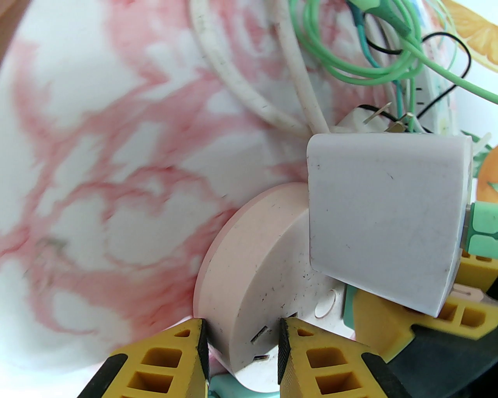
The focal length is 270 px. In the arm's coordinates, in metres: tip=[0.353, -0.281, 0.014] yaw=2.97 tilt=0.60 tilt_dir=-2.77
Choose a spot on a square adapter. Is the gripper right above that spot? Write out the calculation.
Square adapter: at (384, 218)
Spot straight below the gripper: (227, 321)
Offset right in the picture ≈ 0.022 m
Offset up in the picture ≈ 0.047 m
Picture right, in the arm's axes = (cos(yaw), sin(yaw)) = (cos(2.97), sin(2.97)) = (-0.985, 0.171)
Picture up, in the arm's axes = (-sin(yaw), cos(yaw)) = (-0.171, -0.985)
Move = offset right * picture right + offset up * picture up = 0.022 * (-0.985, 0.171) + 0.047 * (-0.171, -0.985) = (-0.030, -0.043) m
Target = tip + move = (0.353, -0.281) + (-0.030, -0.043) = (0.323, -0.324) m
Distance to move = sqrt((-0.030)^2 + (-0.043)^2) = 0.052 m
Lined up (within 0.02 m)? 0.052 >= 0.02, so no
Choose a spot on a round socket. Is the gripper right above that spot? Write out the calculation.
Round socket: at (241, 287)
Spot straight below the gripper: (227, 321)
Offset right in the picture ≈ 0.000 m
Offset up in the picture ≈ 0.019 m
Picture right, in the arm's axes = (cos(yaw), sin(yaw)) = (cos(2.97), sin(2.97)) = (-0.985, 0.171)
Picture up, in the arm's axes = (-sin(yaw), cos(yaw)) = (-0.171, -0.985)
Move = offset right * picture right + offset up * picture up = 0.000 * (-0.985, 0.171) + 0.019 * (-0.171, -0.985) = (-0.003, -0.019) m
Target = tip + move = (0.353, -0.281) + (-0.003, -0.019) = (0.350, -0.300) m
Distance to move = sqrt((-0.003)^2 + (-0.019)^2) = 0.019 m
Lined up (within 0.02 m)? 0.019 < 0.02, so yes
